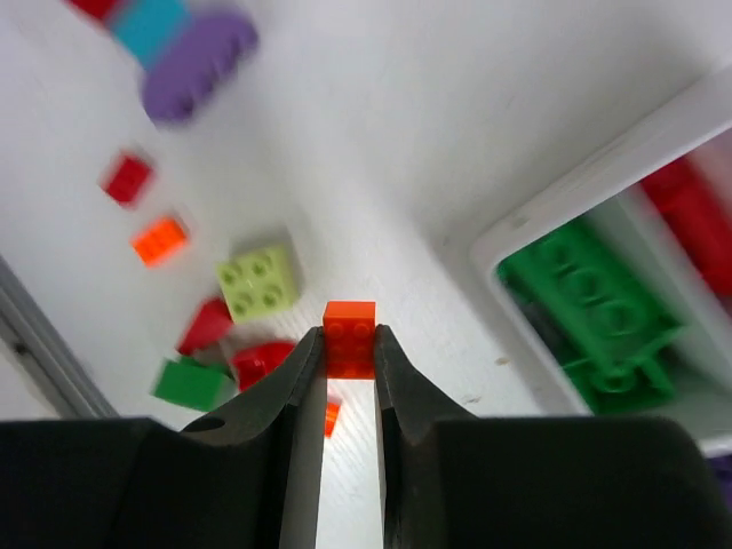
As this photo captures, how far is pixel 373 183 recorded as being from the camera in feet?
0.75

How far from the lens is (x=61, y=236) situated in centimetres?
24.8

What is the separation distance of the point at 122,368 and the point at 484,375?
0.20 metres

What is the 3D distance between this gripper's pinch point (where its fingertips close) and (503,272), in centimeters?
7.3

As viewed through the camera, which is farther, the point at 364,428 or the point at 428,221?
the point at 364,428

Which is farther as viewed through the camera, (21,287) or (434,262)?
(21,287)

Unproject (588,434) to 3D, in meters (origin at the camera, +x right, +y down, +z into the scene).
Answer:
(0.016, 0.012, 0.034)

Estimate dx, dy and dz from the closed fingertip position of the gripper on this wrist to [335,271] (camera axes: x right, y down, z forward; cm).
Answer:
(-1.2, -2.2, 8.9)

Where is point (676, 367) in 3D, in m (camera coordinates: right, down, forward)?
(0.125, 0.036, 0.181)

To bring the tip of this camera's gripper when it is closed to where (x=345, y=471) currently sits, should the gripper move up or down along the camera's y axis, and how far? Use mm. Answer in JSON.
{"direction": "down", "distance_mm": 92}

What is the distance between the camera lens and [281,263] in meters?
0.23

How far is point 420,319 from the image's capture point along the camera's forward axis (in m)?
0.24

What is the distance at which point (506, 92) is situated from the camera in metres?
0.21

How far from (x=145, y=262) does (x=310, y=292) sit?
88 millimetres

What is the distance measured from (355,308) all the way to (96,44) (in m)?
0.20

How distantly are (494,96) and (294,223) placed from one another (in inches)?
4.58

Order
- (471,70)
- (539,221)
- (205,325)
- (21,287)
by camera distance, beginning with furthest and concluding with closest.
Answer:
(21,287) → (205,325) → (471,70) → (539,221)

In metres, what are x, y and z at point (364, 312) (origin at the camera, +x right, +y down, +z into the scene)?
(-0.001, 0.011, 0.141)

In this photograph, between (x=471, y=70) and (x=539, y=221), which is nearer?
(x=539, y=221)

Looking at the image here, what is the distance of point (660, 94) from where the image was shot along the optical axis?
0.21 meters

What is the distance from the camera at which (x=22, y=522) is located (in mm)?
30

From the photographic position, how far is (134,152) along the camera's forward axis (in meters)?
0.24

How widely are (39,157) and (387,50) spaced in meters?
0.19

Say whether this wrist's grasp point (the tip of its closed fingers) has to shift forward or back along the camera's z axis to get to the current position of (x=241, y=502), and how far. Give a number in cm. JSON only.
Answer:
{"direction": "back", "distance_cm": 9.5}

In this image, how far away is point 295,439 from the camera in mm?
73

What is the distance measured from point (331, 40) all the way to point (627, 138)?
0.14 meters

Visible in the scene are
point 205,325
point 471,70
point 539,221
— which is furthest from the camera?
point 205,325
